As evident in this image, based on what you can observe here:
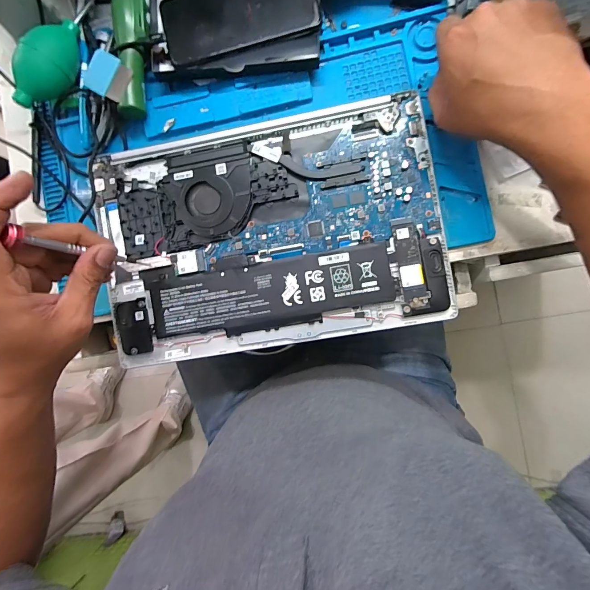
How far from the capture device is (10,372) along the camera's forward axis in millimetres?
250

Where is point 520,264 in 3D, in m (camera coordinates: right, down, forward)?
(0.240, -0.033, 0.348)

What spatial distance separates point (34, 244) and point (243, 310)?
0.585ft

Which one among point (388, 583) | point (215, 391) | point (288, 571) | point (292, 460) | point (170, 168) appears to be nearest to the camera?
point (388, 583)

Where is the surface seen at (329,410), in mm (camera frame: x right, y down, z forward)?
(34, 116, 326)

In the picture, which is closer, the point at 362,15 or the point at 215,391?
the point at 362,15

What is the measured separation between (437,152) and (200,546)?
41.5 cm

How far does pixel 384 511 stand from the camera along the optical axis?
225 millimetres

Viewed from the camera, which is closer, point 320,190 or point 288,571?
point 288,571

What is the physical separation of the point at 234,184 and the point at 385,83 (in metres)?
0.195

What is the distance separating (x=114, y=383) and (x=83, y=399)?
14.5 centimetres

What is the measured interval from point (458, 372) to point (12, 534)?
3.345ft

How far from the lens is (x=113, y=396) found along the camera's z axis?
45.15 inches

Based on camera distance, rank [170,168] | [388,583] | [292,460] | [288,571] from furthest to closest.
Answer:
[170,168]
[292,460]
[288,571]
[388,583]

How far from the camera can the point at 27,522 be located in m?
0.315

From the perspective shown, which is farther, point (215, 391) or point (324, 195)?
point (215, 391)

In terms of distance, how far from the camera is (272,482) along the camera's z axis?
306 millimetres

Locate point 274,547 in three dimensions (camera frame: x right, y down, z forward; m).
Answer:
(-0.014, 0.178, 0.230)

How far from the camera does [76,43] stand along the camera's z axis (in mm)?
349

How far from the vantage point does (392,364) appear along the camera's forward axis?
0.489m

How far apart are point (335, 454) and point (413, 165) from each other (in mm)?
290

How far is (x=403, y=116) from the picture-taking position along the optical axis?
328mm

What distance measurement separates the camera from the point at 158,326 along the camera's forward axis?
0.347 meters
